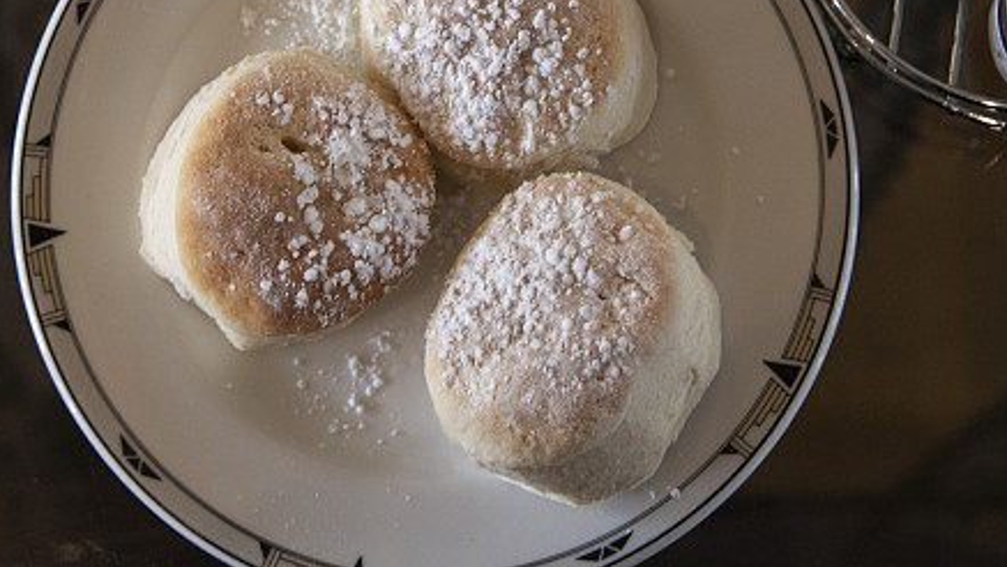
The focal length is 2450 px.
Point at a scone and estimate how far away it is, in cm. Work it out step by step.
Pixel: (572, 339)
Opposite edges: (540, 492), (604, 180)
Span in the image = sqrt((604 - 540)^2 + (492 - 180)^2) = 318 px
Real span: about 6.9 cm
Depth = focal length * real span / span in the image = 2450 * 6.9 / 318 = 53.2 cm
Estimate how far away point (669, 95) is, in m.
0.566
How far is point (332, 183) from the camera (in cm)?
53.5
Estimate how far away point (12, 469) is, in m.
0.561
